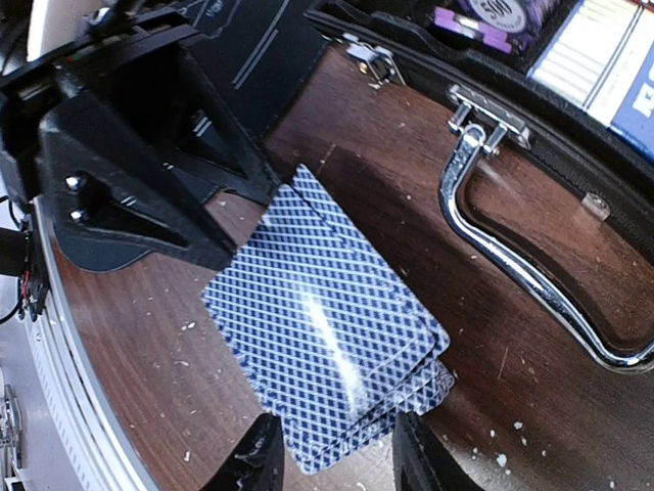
Of the point at (504, 285) and the point at (285, 26), which one is farther from the camera? Answer: point at (285, 26)
Pick the nearer of the point at (561, 70) and the point at (187, 107). Answer: point at (561, 70)
How far into the scene is the point at (527, 99), counting from the camera? (in millimetres) Answer: 89
Estimate the distance from the camera to the point at (396, 79). (in millimetres) Answer: 136
For this image, determine the depth of the point at (500, 105). (in millimetres) Answer: 95
What is the true 3D distance from the point at (504, 285) to the point at (396, 79)? (in millimetres) Answer: 95
From the point at (527, 99), how far is the point at (561, 70)? (in millimetres) Answer: 26
